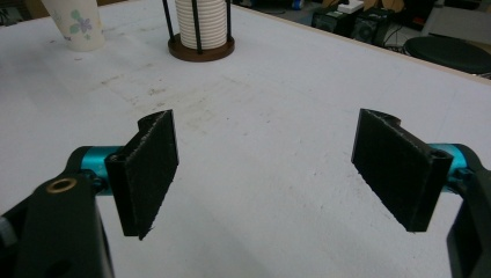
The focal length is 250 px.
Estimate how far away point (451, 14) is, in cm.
138.0
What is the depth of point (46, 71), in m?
0.346
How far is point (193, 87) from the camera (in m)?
0.322
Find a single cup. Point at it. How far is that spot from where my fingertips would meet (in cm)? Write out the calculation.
Where the fingertips would meet: at (264, 158), depth ≈ 11.2 cm
Single cup: at (74, 22), depth ≈ 36.4 cm
Ahead = object depth − fingertip depth = 36.4 − 11.2 = 25.2 cm
Right of the fingertips ≈ -25.7 cm
Down from the fingertips ≈ -17.9 cm
Distance = √(ahead² + right² + down²) = √(25.2² + (-25.7)² + (-17.9)²) = 40.2 cm
